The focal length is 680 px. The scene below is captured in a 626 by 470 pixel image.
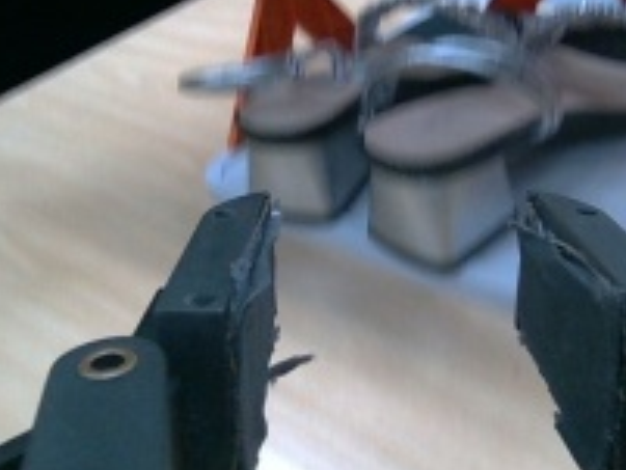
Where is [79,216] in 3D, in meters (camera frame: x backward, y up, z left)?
(-0.398, 0.011, 0.135)

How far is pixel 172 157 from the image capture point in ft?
1.408

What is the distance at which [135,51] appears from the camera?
0.586 meters

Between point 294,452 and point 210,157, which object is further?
point 210,157

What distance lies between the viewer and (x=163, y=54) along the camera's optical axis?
0.569 metres

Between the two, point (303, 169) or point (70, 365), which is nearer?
point (70, 365)

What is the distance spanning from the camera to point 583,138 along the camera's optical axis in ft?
1.106

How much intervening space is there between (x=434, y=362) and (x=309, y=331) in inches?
2.18

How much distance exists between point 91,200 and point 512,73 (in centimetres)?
26.0

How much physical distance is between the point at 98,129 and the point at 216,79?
0.214 metres

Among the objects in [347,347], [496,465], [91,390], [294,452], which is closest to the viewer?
[91,390]

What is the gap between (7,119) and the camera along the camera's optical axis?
1.747ft

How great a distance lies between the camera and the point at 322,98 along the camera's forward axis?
307 mm

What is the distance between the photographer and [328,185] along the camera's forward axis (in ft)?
1.026

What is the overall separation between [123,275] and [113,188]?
89 millimetres

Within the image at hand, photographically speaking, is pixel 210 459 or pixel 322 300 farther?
pixel 322 300

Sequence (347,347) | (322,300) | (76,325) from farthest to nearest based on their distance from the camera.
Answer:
(76,325)
(322,300)
(347,347)

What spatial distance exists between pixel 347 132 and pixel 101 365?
24.3 centimetres

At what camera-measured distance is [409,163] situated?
0.256m

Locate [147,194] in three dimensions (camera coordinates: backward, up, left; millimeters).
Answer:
(-400, 24, 96)

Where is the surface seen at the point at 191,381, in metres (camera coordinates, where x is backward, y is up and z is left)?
(-0.078, -0.017, 0.014)

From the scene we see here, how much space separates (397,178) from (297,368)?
8.5cm

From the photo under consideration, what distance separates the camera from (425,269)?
0.283 meters
